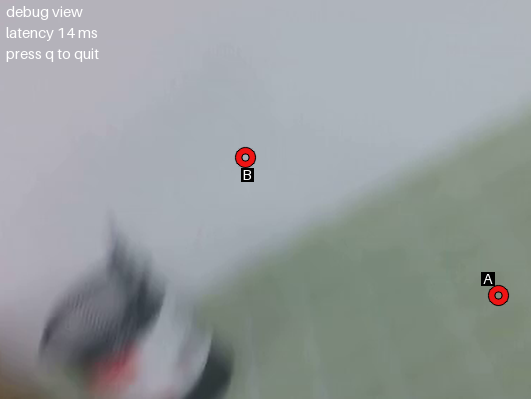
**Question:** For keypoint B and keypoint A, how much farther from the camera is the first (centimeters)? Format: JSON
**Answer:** {"result_cm": 13.4}

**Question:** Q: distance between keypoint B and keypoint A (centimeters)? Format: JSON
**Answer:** {"result_cm": 21.9}

